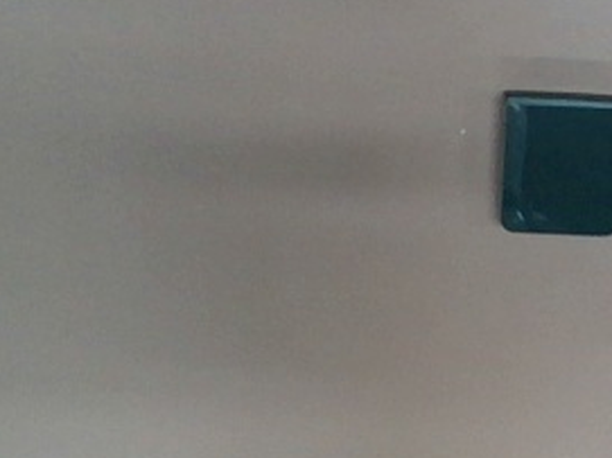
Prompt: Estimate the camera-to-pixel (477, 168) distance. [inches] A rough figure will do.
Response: Approximately 20 inches

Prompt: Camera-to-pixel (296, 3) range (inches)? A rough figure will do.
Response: Approximately 20 inches

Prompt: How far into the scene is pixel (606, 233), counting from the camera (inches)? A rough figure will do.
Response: Approximately 20 inches

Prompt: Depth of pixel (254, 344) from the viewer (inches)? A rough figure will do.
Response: Approximately 24 inches

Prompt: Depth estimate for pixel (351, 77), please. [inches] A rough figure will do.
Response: Approximately 20 inches

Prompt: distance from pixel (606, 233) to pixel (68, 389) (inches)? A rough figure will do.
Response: Approximately 15 inches

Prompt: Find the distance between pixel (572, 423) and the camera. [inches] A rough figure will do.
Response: Approximately 22 inches

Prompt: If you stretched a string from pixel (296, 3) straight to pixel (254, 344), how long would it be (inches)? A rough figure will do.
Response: Approximately 9 inches

